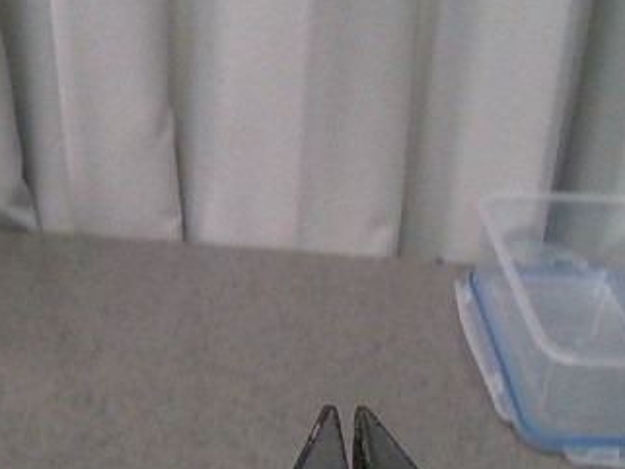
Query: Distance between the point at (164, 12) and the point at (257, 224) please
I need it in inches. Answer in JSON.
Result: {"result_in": 7.7}
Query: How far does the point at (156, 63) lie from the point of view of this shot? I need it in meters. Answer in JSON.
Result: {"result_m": 0.620}
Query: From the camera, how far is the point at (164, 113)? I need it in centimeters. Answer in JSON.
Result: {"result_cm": 64.5}
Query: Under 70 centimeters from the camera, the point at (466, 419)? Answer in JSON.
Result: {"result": true}
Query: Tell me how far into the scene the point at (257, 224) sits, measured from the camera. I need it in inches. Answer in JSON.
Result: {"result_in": 27.0}
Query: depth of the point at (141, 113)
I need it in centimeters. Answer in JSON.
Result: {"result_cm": 63.7}
